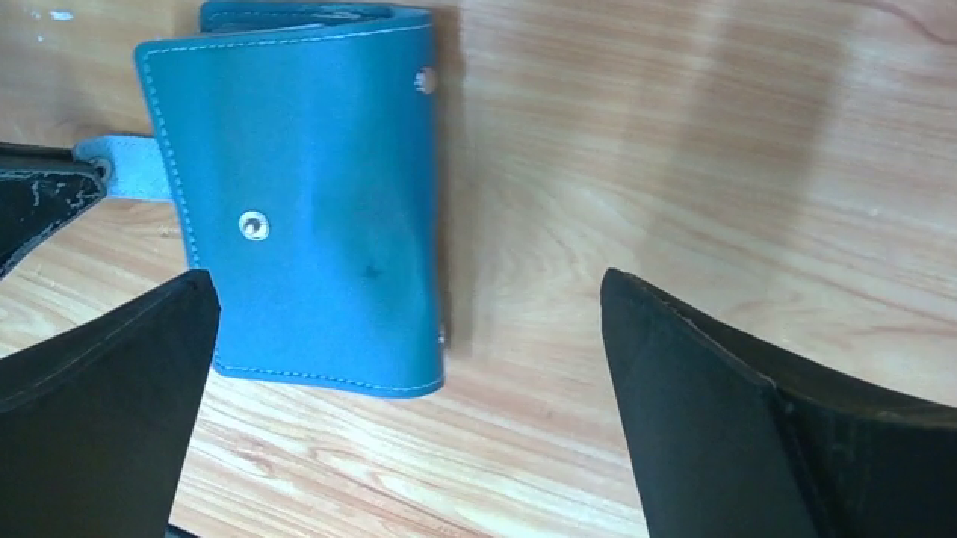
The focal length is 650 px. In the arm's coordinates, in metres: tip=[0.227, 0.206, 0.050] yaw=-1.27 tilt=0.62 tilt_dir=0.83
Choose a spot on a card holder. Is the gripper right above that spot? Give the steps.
Card holder: at (292, 105)
Going straight down, the gripper lands at: (418, 248)
Gap right in the image ≈ -0.030 m
Gap up in the image ≈ 0.038 m
Image right, in the arm's axes = (cos(yaw), sin(yaw)) = (cos(-1.27), sin(-1.27)) = (0.296, -0.955)
Image up, in the arm's axes = (-sin(yaw), cos(yaw)) = (0.955, 0.296)
Move = gap right · image right + gap up · image up = -0.030 · (0.296, -0.955) + 0.038 · (0.955, 0.296) = (0.027, 0.040) m
Target = tip + move = (0.227, 0.206) + (0.027, 0.040) = (0.254, 0.246) m
Length of the move = √(0.027² + 0.040²) = 0.048 m
Lined up (within 0.02 m)? 0.048 ≥ 0.02, so no
